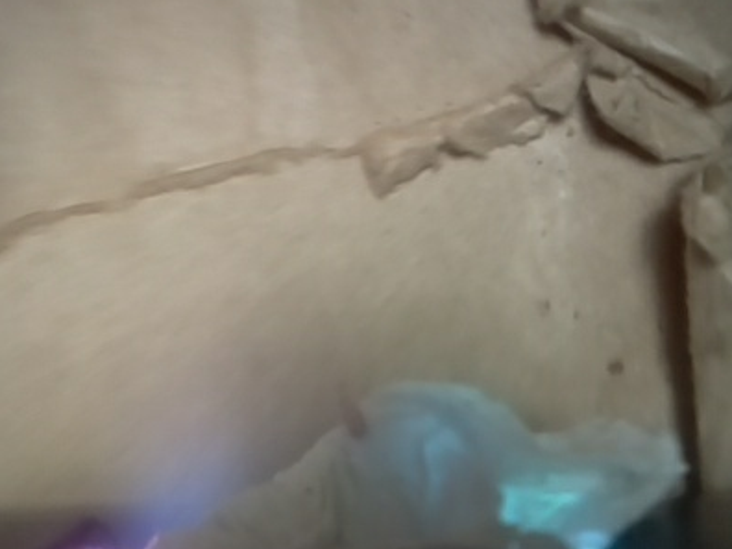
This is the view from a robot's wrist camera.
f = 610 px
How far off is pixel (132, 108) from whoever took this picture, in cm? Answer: approximately 9.0 cm
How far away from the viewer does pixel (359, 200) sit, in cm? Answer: approximately 9.2 cm
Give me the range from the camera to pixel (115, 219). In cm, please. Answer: approximately 8.7 cm
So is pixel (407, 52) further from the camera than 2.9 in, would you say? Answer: yes
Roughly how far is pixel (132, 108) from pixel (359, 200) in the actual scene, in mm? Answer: approximately 37 mm
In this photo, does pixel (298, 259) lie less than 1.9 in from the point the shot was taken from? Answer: no
